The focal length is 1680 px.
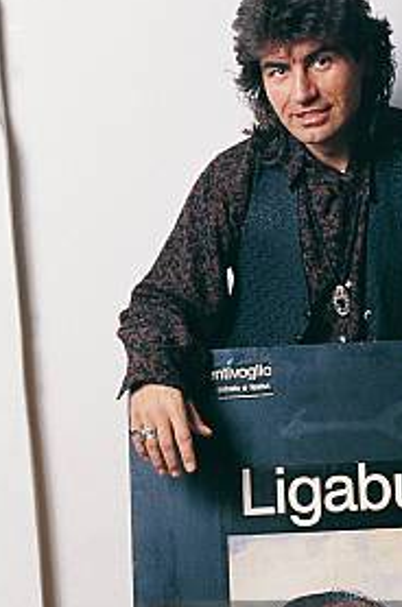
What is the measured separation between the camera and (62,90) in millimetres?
3257

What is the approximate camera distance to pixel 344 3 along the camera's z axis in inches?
110

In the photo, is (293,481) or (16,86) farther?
(16,86)

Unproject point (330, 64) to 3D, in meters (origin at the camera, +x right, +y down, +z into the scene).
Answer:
(0.21, -0.39, 2.81)

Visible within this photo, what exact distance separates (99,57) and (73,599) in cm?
105

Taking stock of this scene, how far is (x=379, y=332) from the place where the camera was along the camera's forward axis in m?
2.80

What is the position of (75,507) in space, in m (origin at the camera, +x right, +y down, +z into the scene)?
(-0.25, 0.40, 3.28)

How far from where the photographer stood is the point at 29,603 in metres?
3.25

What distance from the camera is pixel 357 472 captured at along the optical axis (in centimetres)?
260

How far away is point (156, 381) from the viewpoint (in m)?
2.63

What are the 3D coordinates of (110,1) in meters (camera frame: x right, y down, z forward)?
(-0.17, -0.57, 3.26)

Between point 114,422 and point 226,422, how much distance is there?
0.68 meters

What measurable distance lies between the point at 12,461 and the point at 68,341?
0.26 metres

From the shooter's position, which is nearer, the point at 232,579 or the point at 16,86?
the point at 232,579

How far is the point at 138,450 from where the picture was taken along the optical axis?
104 inches

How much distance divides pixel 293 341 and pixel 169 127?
635mm

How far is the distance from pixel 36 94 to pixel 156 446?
0.93 metres

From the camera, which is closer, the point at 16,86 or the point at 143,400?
the point at 143,400

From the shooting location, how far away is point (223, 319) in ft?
9.44

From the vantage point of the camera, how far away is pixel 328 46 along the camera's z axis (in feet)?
9.17

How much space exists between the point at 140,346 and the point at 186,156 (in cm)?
69
